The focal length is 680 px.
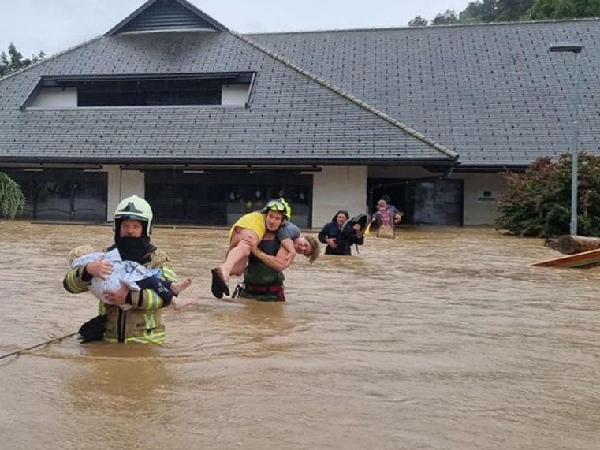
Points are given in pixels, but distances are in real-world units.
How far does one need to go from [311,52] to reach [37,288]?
25829mm

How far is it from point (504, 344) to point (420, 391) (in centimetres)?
177

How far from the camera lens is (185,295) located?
804cm

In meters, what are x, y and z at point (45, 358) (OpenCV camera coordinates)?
(-1.82, 0.96, 4.82)

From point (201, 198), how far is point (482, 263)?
14232 mm

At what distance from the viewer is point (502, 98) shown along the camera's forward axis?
27309mm

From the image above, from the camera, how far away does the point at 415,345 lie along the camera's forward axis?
18.7 ft

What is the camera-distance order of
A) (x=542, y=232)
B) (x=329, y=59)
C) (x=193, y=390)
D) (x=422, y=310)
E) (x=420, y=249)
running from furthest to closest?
(x=329, y=59)
(x=542, y=232)
(x=420, y=249)
(x=422, y=310)
(x=193, y=390)

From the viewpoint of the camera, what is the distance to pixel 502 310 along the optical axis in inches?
302

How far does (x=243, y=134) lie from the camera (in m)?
24.4

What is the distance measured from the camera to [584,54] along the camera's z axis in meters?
29.1

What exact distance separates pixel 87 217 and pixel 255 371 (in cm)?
2250

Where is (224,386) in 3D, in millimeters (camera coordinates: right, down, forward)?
(-479, 1023, 4293)

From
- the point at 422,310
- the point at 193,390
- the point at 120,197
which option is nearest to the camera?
the point at 193,390

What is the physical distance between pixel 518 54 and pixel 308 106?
10.5m

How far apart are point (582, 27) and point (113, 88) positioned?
20712mm

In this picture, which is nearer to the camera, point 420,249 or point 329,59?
point 420,249

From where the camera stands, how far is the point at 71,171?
2558 centimetres

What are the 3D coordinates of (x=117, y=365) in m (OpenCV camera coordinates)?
(-1.25, 0.96, 4.64)

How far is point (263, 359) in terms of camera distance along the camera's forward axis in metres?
5.03

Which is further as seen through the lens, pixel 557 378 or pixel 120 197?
pixel 120 197

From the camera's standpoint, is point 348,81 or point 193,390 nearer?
point 193,390

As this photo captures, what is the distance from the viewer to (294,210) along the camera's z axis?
24.6 m
